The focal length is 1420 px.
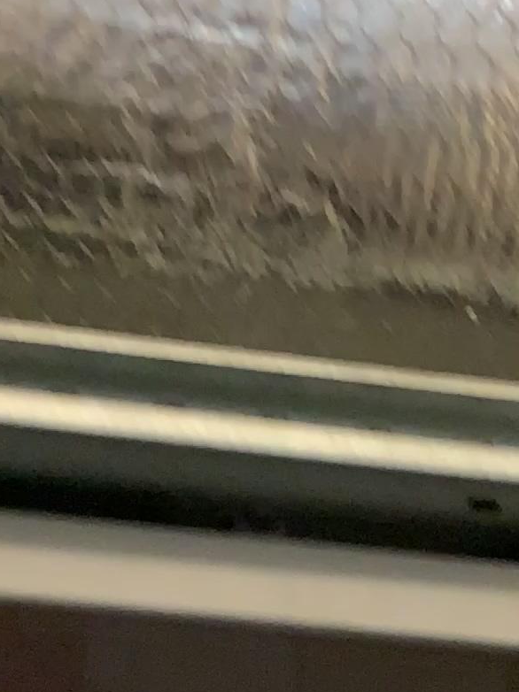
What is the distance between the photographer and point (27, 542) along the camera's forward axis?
2.09 ft

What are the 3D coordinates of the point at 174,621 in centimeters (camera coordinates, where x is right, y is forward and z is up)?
(-4, 63, -12)

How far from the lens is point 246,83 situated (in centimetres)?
77

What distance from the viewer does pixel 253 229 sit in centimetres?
78

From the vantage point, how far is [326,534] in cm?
66

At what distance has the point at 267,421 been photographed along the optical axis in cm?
66

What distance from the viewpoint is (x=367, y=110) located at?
2.54ft

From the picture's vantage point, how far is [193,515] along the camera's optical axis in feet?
2.15

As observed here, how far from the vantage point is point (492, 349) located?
0.73 metres

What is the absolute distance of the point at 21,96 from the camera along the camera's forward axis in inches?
30.2

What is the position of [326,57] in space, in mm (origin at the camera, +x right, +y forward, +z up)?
(36, 776, 152)
